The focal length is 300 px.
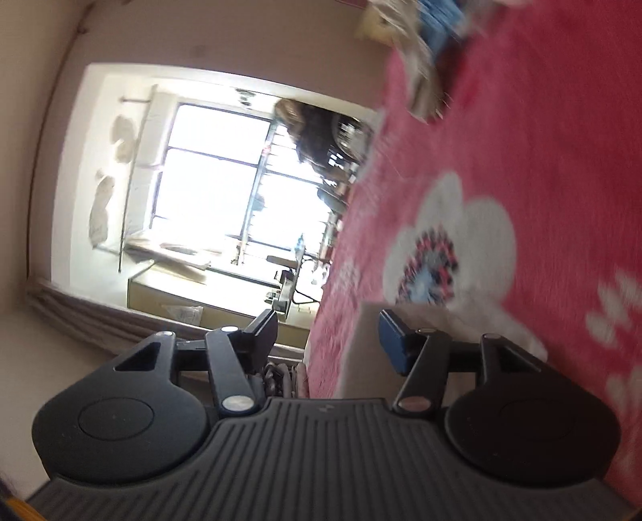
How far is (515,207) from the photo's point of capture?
173 mm

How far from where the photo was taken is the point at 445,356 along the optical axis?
77mm

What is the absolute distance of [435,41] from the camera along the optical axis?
31.9cm

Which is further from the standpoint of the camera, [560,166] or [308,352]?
[308,352]

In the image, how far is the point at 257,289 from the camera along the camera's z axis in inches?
107.44

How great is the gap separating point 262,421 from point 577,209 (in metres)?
0.170

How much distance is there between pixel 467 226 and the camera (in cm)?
22.7

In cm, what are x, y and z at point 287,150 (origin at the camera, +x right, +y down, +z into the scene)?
(-46.0, -115.2, 337.9)

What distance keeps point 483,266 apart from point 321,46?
1733 mm

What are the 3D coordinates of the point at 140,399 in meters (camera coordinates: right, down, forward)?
(-0.041, 0.033, 0.050)

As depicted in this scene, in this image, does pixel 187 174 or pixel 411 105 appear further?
pixel 187 174

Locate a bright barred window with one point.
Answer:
[216, 192]

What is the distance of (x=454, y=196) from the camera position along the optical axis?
0.850 ft

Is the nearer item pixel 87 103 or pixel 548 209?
pixel 548 209

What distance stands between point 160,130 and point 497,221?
148.25 inches

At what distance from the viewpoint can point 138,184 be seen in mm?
2927

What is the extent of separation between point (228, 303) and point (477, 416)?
7.754 feet

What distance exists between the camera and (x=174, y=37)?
1.368m
